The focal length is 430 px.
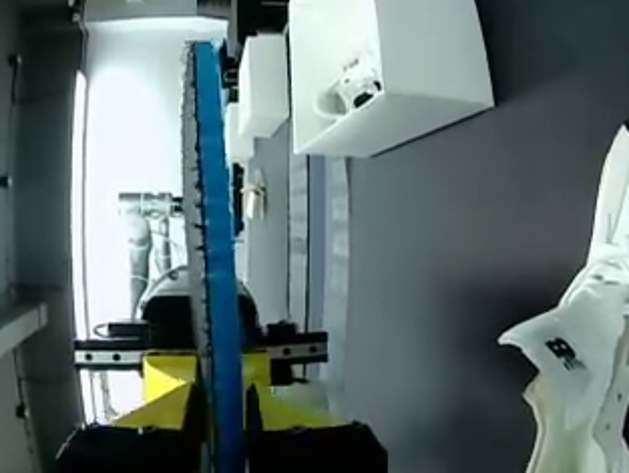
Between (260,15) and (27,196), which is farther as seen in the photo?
(27,196)

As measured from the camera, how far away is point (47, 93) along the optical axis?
3.981 meters

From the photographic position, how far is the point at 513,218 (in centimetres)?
40.6

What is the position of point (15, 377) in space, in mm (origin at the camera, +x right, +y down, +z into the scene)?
(-3450, 1734, 3873)

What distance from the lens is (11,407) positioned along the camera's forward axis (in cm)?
365.0

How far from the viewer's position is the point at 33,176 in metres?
4.022

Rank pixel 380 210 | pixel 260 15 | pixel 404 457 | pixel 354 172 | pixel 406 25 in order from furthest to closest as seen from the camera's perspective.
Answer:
pixel 260 15 > pixel 354 172 > pixel 380 210 > pixel 404 457 > pixel 406 25

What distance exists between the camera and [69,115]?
13.406 ft

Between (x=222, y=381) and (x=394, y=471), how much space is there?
670 mm

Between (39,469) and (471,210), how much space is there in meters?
6.128

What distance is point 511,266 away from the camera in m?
0.409

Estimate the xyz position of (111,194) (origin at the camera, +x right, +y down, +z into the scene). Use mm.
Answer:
(-2260, -479, 4330)

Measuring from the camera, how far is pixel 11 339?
3.262m

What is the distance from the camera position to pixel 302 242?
1.301 meters

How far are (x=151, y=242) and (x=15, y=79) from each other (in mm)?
4009

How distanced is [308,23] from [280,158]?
0.914m

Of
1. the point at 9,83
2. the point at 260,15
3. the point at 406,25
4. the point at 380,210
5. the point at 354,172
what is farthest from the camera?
the point at 9,83

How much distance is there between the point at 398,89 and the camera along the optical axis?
0.382 meters

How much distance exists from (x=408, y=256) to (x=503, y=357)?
0.251 metres

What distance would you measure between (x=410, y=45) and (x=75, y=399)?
214.20 inches

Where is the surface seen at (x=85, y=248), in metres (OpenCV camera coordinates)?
(-2.589, 0.147, 4.301)

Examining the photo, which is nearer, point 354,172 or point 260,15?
point 354,172

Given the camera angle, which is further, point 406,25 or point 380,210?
point 380,210
